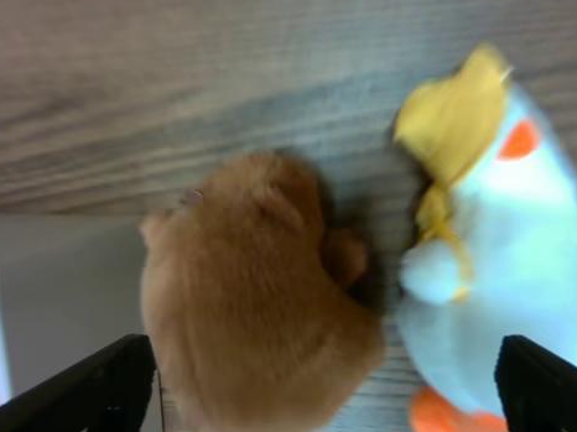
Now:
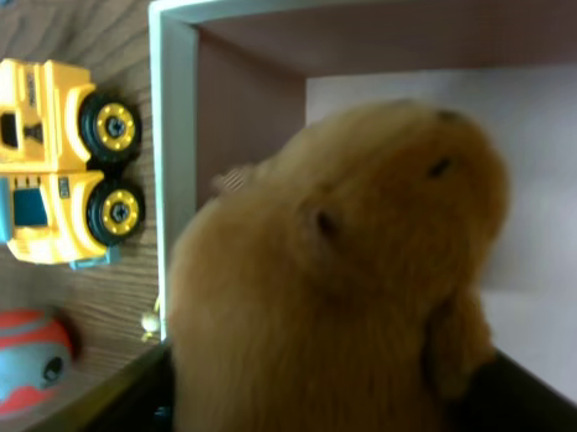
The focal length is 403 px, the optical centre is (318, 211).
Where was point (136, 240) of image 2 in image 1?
out of view
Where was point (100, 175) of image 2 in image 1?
out of view
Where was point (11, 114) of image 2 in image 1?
out of view
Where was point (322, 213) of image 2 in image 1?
moved
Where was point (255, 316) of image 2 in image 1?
moved
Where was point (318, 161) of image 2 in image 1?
moved
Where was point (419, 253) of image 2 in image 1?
moved
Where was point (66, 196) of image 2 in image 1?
out of view
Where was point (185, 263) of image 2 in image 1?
moved
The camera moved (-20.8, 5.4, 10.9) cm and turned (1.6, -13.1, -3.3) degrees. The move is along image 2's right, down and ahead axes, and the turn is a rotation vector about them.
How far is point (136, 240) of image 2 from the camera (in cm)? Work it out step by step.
Match in image 1: out of view, so can't triangulate
Depth by eye ≈ 22.4 cm
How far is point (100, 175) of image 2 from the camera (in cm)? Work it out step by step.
Match in image 1: out of view, so can't triangulate
Depth by eye ≈ 19.5 cm
